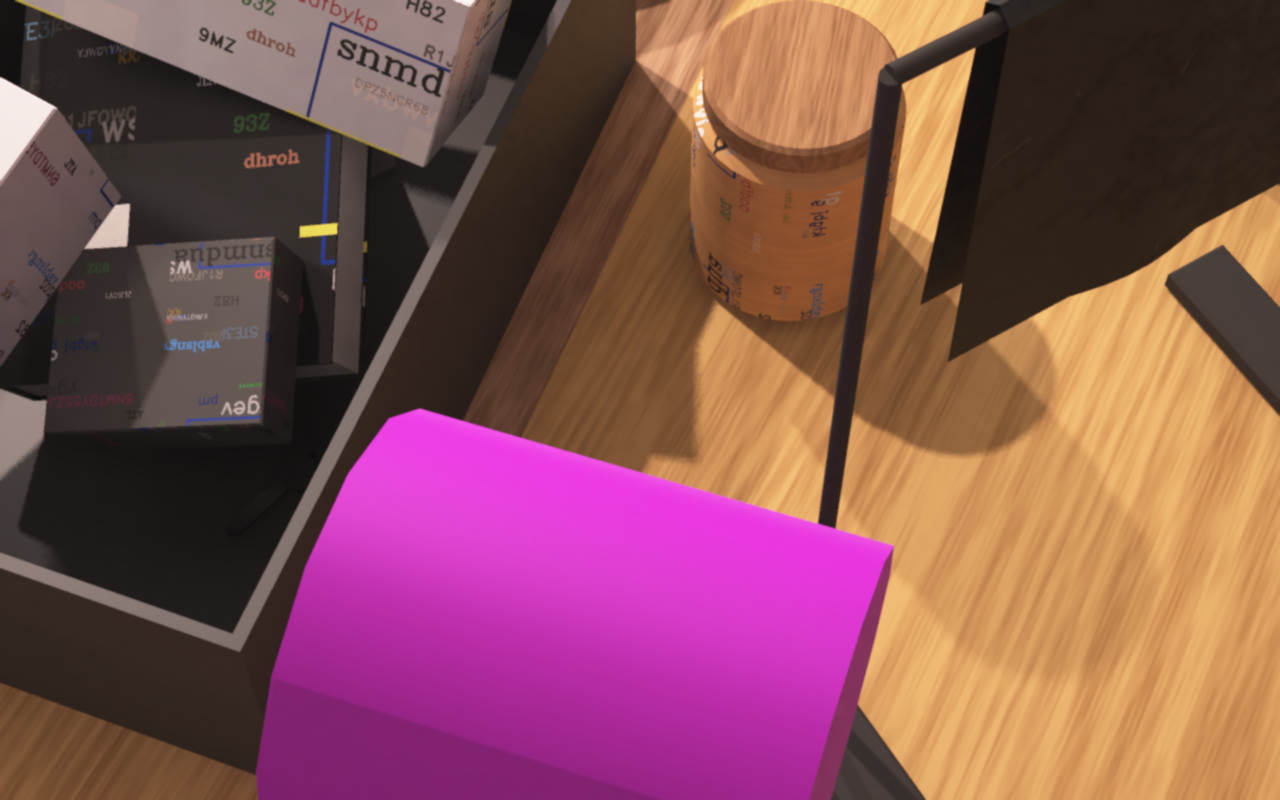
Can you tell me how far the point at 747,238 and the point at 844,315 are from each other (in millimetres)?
74

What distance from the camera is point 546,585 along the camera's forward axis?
0.446 meters

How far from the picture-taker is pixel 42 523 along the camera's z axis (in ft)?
3.071

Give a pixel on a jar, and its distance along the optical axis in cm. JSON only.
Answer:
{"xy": [786, 157], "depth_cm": 89.3}

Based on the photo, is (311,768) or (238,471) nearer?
(311,768)

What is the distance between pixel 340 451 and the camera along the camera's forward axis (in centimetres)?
81.8

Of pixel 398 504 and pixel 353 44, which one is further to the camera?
pixel 353 44

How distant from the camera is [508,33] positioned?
107.0 centimetres

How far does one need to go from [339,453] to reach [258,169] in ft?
0.490

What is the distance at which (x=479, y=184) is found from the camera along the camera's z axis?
0.882 meters

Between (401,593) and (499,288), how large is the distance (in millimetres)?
519

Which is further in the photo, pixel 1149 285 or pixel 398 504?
pixel 1149 285

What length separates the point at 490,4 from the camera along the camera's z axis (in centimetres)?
89.4

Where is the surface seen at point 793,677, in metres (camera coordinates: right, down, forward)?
(0.029, 0.052, 0.436)

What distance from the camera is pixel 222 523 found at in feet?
3.071

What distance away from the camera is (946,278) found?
700 mm

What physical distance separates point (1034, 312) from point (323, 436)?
35.4 cm

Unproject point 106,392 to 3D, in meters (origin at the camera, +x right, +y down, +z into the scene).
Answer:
(-0.200, -0.003, 0.866)
